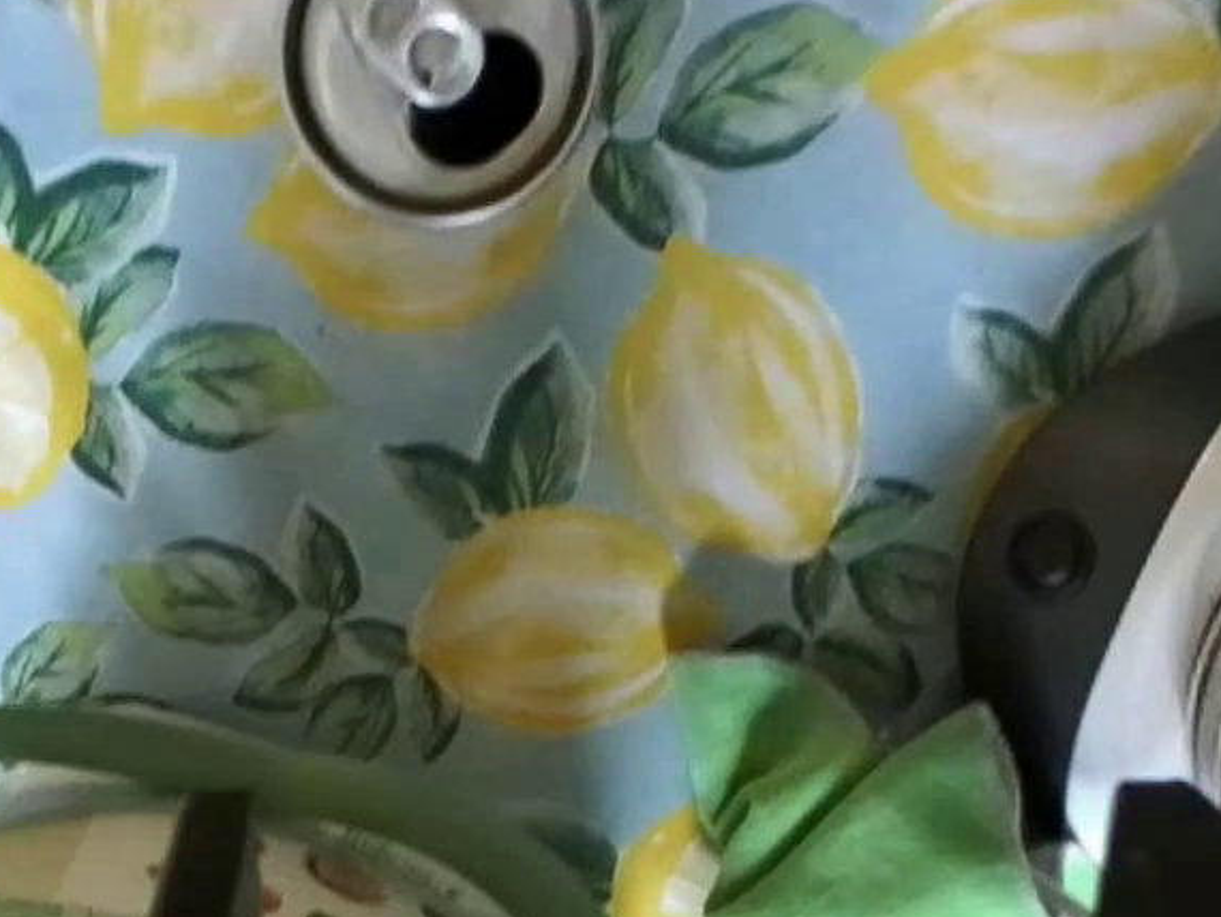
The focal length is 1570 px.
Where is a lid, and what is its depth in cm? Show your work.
Position in the image: (435, 41)
Opposite edges: (283, 49), (592, 49)
Size in the image = 592 - 283 = 309 px
True size ≈ 5.2 cm
Depth = focal length * true size / size in the image = 1570 * 5.2 / 309 = 26.4 cm
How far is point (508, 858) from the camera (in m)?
0.394
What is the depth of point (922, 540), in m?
0.448
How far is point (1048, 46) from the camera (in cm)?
40.2
